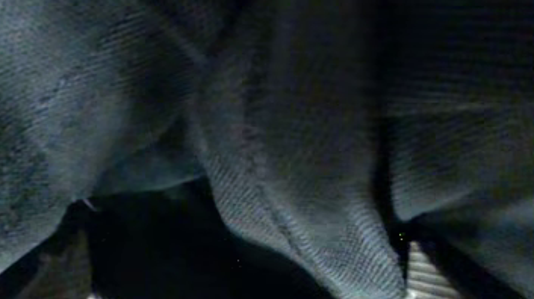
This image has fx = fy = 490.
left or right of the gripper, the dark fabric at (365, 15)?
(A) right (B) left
A
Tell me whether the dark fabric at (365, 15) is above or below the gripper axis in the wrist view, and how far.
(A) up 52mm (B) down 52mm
A
